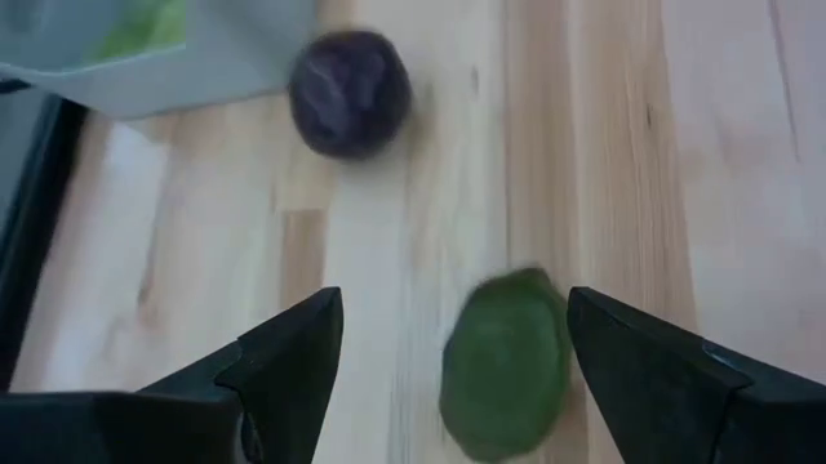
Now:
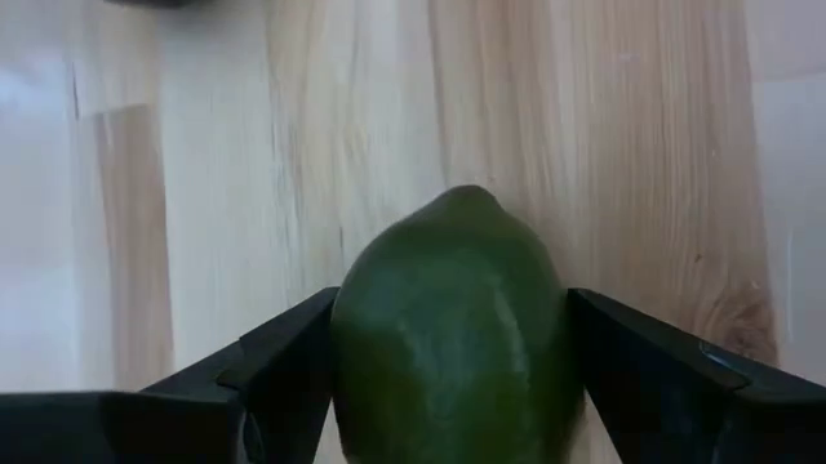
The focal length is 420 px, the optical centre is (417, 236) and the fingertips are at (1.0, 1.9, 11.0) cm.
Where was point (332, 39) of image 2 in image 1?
[446, 187]
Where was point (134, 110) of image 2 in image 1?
[312, 212]
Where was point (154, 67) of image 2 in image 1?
[331, 190]
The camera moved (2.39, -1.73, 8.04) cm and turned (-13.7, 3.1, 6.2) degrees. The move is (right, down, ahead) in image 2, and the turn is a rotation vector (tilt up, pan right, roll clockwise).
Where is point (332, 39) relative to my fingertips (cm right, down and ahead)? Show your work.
Same point in image 1: (446, 187)
Lens distortion: small
Without the rotation = (446, 187) rotated by (13.7, -3.1, -6.2) degrees = (413, 79)
Disparity in x = 413 − 332 = 81 px
Pixels from centre = 413 − 417 = -4 px
Depth = (focal length × move right − pixels from centre × move ahead) / disparity = (420 × 2.39 − (-4) × 8.04) / 81 = (1003.8 − (-32.16)) / 81 = 1035.96 / 81 = 12.8 cm
Right of the camera = (x − centre x) × depth / focal length = (332 − 417) × 12.8 / 420 = -2.6 cm
Down from the camera = (y − centre y) × depth / focal length = (39 − 236) × 12.8 / 420 = -6.0 cm
From the fingertips = (right, down, depth) − fingertips = (-2.6, -6.0, 12.8) − (1.0, 1.9, 11.0) = (-3.6, -7.9, 1.8) cm
Is that point where the fingertips would close? no
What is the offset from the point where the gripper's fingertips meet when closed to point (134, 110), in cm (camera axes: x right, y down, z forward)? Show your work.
Same point in image 1: (312, 212)
Lens distortion: small
Without the rotation = (312, 212) rotated by (13.7, -3.1, -6.2) degrees = (275, 121)
Disparity in x = 275 − 134 = 141 px
Pixels from centre = 275 − 417 = -142 px
Depth = (focal length × move right − pixels from centre × move ahead) / disparity = (420 × 2.39 − (-142) × 8.04) / 141 = (1003.8 − (-1141.68)) / 141 = 2145.48 / 141 = 15.2 cm
Right of the camera ≈ -10.4 cm
Down from the camera ≈ -4.6 cm
From the fingertips = (right, down, depth) − fingertips = (-10.4, -4.6, 15.2) − (1.0, 1.9, 11.0) = (-11.4, -6.5, 4.2) cm
Is that point where the fingertips would close? no
